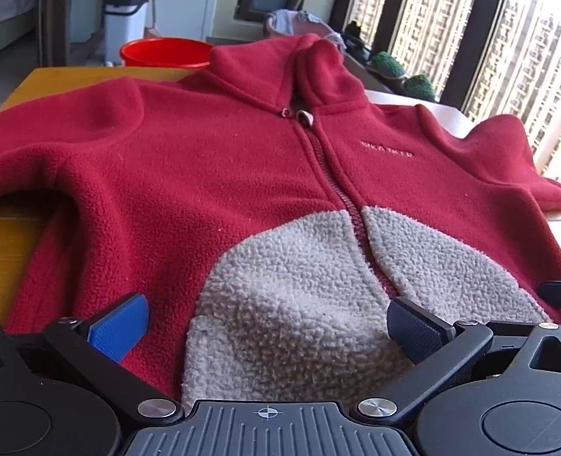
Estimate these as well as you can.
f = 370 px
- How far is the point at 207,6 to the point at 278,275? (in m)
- approx 2.392 meters
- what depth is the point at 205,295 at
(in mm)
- Somewhere near 153 millimeters.
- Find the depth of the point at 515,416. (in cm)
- The point at 515,416 sits about 5.2 centimeters away.
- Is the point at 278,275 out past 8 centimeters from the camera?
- yes
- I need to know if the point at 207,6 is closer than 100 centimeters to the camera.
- no
